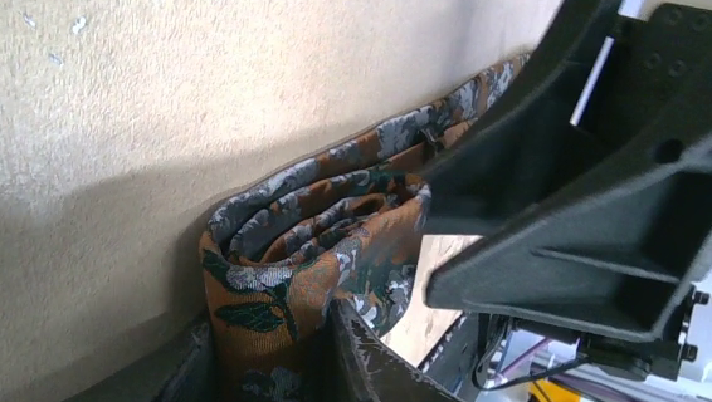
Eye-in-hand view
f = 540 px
**How do point x=445, y=210 and point x=283, y=244 compare, which is closer to the camera?**
That would be point x=283, y=244.

**hey which is further back, point x=293, y=397 or point x=20, y=323**
It would be point x=293, y=397.

**What's the camera's distance to point x=267, y=221?**
I'd estimate 15.1cm.

**Point x=539, y=47 — depth?**
Close to 22.2cm.

**Please report the distance between the lens and point x=359, y=72.**
That's 19.6cm.

**Quick check: how far is point x=359, y=72 from point x=283, y=244?**
Around 8.1cm.

